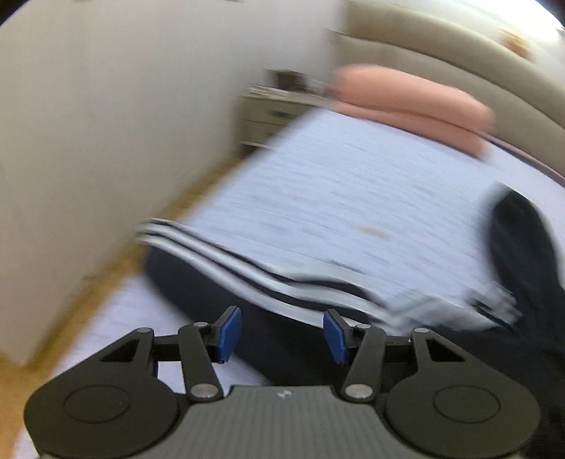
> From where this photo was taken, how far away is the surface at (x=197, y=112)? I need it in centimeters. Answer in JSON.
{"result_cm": 111.4}
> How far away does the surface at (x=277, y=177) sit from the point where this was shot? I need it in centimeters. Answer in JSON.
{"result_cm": 44.0}
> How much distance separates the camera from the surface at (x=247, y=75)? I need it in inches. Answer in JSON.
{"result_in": 52.7}
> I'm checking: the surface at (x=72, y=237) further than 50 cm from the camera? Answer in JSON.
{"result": true}
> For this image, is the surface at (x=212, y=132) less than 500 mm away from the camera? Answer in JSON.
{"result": false}
